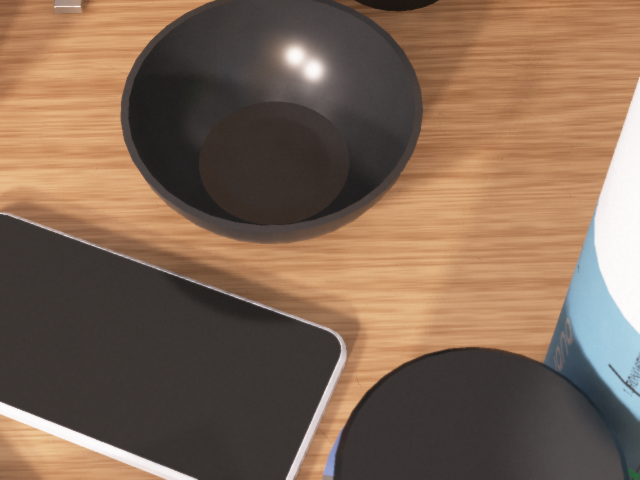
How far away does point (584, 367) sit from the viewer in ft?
1.226

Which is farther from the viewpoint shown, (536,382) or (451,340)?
(451,340)

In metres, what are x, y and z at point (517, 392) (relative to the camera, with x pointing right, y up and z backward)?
(0.053, -0.041, -0.358)

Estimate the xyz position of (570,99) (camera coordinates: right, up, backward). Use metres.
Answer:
(0.108, 0.060, -0.567)

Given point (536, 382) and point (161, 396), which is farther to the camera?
point (161, 396)

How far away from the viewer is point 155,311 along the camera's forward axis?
1.649 feet

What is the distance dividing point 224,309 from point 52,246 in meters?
0.074

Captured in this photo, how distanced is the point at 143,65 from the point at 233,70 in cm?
4.6

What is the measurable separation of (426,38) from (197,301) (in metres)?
0.167

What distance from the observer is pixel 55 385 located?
486 millimetres

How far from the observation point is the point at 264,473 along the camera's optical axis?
0.469 m

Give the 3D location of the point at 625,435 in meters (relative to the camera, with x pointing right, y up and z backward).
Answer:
(0.086, -0.055, -0.372)

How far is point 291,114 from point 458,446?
23.9 cm

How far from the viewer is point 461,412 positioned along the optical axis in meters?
0.354

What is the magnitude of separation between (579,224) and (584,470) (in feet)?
0.665

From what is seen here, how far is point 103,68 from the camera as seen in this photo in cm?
57.5

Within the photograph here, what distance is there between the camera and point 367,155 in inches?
21.20

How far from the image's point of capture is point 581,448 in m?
0.349

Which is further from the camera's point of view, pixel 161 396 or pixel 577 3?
pixel 577 3

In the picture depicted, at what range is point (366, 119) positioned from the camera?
1.786ft

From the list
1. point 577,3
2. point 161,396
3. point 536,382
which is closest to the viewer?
point 536,382

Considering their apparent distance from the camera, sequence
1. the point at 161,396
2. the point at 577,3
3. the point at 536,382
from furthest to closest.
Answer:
1. the point at 577,3
2. the point at 161,396
3. the point at 536,382

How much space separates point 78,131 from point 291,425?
16.5cm
